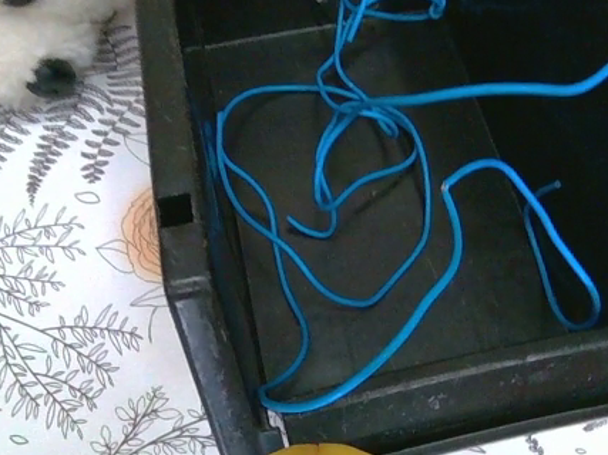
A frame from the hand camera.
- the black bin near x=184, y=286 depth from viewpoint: 10.4 centimetres
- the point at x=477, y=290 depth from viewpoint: 18.0 centimetres
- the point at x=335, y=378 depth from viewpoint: 16.8 centimetres
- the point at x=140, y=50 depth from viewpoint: 12.7 centimetres
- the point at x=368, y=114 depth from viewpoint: 20.2 centimetres
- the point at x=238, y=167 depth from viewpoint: 18.8 centimetres
